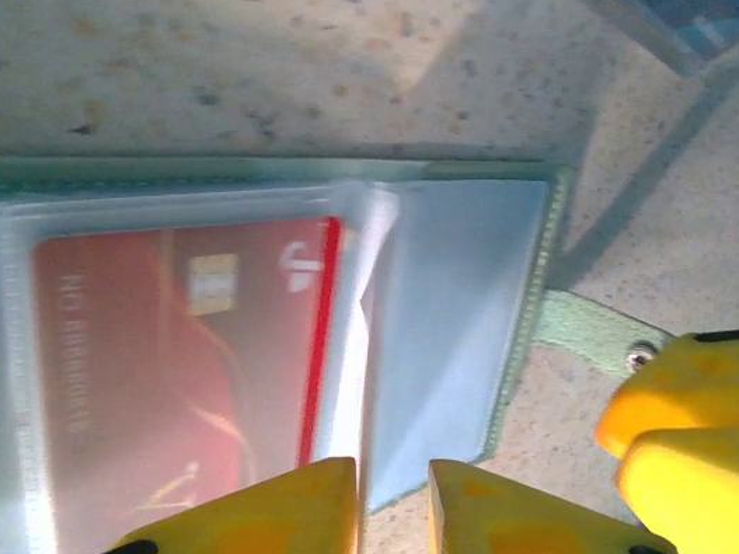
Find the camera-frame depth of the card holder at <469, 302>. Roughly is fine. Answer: 15 centimeters
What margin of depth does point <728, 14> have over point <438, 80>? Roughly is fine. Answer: 4 centimeters
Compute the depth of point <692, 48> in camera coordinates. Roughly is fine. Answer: 18 centimeters
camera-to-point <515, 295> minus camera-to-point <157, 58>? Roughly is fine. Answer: 8 centimeters
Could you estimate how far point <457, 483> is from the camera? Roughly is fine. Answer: 8 centimeters
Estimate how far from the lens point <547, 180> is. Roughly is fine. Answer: 15 centimeters
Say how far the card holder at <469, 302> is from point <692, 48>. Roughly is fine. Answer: 12 centimeters
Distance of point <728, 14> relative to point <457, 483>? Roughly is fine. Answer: 17 centimeters
